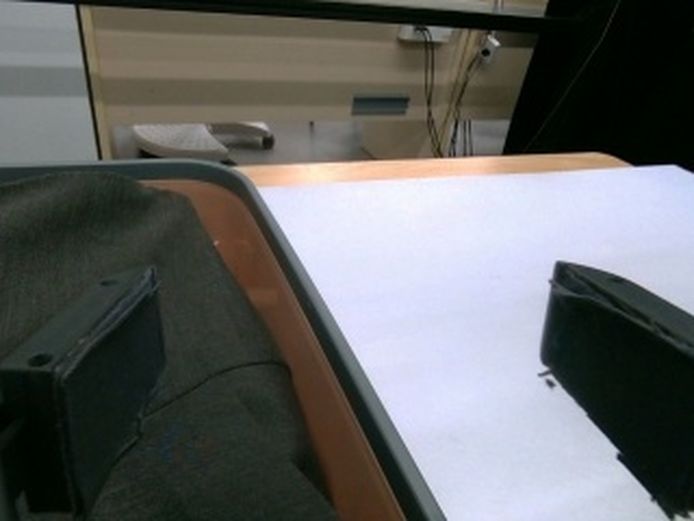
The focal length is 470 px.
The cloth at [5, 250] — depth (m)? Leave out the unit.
0.158
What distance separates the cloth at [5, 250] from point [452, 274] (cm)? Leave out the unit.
29.2
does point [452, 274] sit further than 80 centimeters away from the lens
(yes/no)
No.
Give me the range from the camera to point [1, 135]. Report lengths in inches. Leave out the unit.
45.6
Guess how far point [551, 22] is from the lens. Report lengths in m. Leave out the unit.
1.325
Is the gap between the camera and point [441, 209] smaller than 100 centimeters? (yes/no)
Yes.
